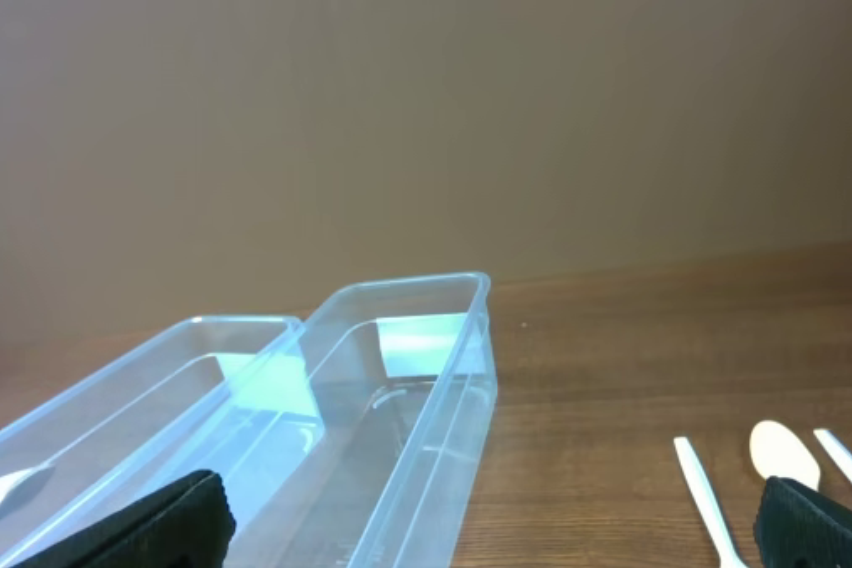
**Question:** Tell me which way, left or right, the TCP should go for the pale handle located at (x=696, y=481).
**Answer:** right

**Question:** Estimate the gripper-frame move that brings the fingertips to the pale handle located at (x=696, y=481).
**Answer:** right by 121 millimetres, down by 162 millimetres and forward by 180 millimetres

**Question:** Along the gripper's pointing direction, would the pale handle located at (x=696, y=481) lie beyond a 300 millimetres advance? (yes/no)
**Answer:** no

